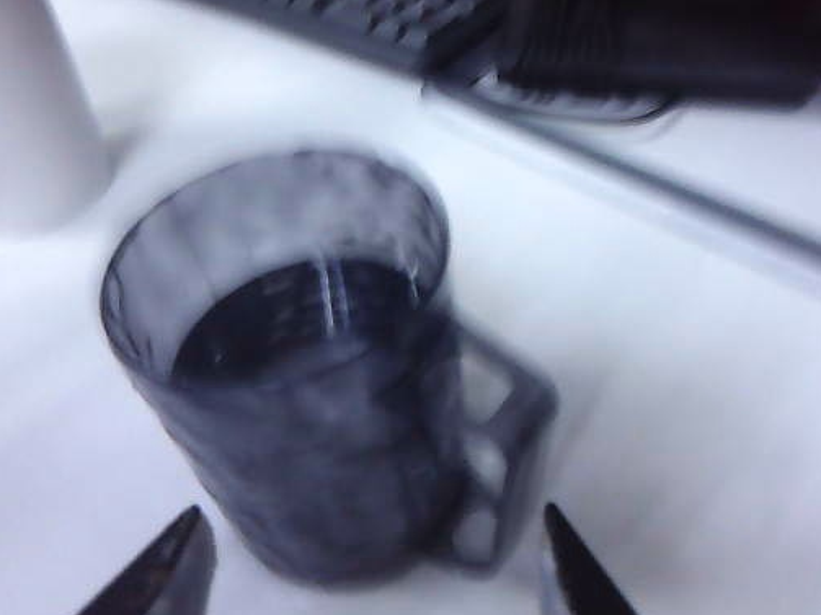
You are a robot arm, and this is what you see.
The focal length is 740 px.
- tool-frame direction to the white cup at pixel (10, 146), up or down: down
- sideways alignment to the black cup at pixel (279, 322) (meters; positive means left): +0.04
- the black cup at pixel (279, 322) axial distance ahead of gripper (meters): 0.10
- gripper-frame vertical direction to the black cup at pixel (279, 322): down
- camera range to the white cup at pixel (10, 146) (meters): 0.30
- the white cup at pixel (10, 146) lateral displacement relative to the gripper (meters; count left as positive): +0.17
